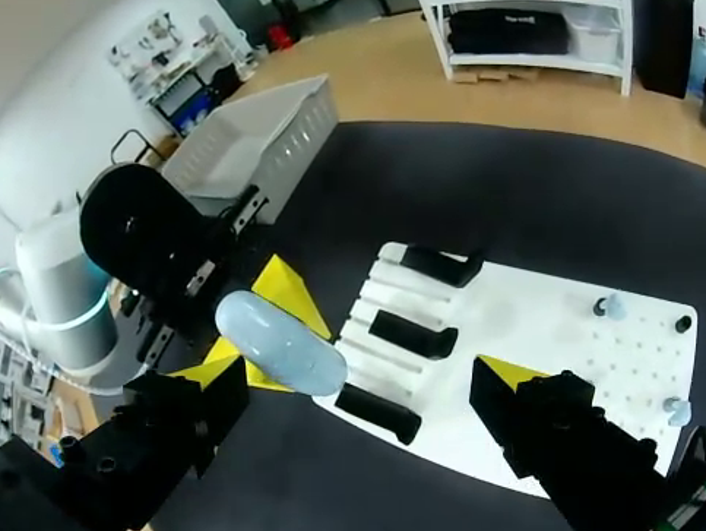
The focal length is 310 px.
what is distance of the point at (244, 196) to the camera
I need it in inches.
The camera is 7.5 inches from the point at (244, 196).

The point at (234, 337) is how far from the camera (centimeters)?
About 10.7 centimeters from the camera.

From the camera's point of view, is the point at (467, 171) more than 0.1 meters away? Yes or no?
yes

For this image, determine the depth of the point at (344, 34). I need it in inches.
Roughly 115.5 inches from the viewpoint.

